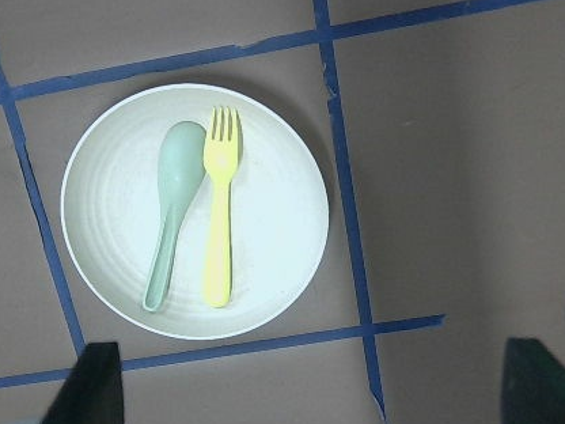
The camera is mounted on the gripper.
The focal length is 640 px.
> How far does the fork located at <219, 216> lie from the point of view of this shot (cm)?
Roughly 48.0 cm.
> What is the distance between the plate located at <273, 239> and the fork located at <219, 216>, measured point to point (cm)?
Roughly 4.7 cm.
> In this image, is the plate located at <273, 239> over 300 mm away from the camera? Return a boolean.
True
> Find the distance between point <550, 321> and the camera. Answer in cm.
Roughly 51.6 cm.
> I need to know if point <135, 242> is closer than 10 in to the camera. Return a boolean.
False
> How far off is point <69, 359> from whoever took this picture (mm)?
Roughly 535 mm.
